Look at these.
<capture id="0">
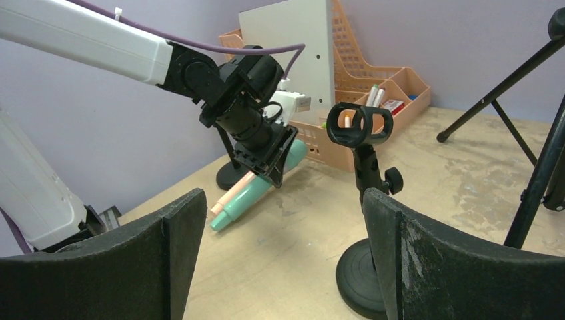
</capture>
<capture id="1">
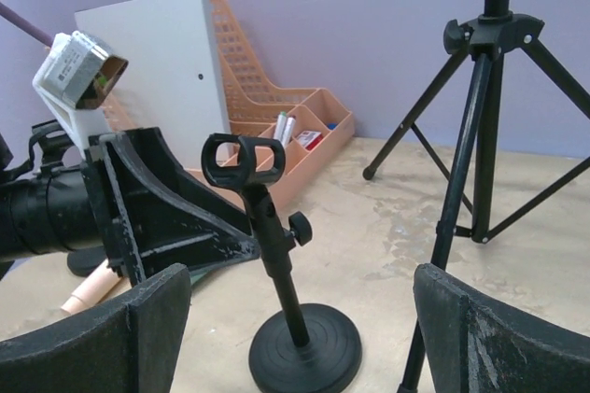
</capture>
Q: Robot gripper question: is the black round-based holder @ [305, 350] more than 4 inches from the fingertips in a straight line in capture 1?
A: Yes.
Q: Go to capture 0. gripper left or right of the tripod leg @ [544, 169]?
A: left
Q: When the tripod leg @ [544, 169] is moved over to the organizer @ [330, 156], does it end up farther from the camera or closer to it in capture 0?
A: farther
